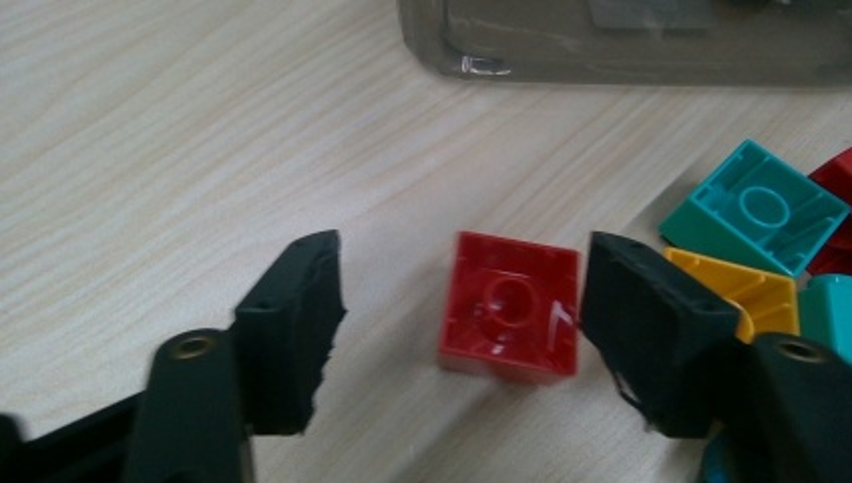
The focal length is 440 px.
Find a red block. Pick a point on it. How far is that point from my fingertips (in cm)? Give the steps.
Where the fingertips would meet: pixel (462, 270), depth: about 11.4 cm
Red block: pixel (509, 318), depth: about 11.3 cm
Ahead = object depth - fingertip depth = 11.3 - 11.4 = -0.1 cm
Right of the fingertips: about 1.2 cm
Down from the fingertips: about 1.3 cm
Straight-line distance = sqrt(ahead^2 + right^2 + down^2) = sqrt((-0.1)^2 + 1.2^2 + 1.3^2) = 1.8 cm
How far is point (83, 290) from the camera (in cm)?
12.8
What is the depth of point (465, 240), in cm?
10.2
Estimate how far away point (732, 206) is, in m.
0.122
